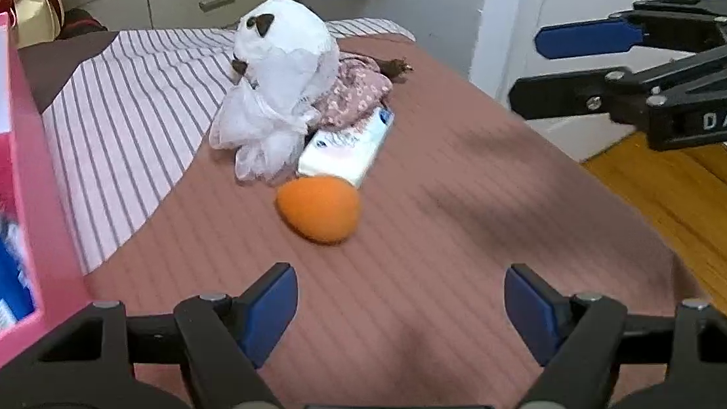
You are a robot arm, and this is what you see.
I'd like the distance from the camera to the white plush toy @ (283, 68). Answer in centimetres.

30.0

check: width of the orange egg-shaped sponge < 2 cm? True or false?

False

Give me the depth of the orange egg-shaped sponge. Answer in centimetres.

27.3

